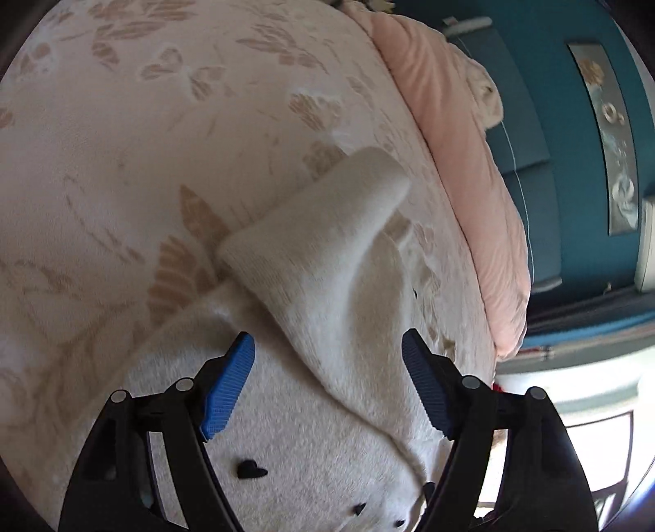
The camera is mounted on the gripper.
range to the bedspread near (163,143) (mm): 105
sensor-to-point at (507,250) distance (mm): 770
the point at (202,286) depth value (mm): 119
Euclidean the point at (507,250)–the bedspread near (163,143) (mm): 1017
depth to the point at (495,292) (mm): 866
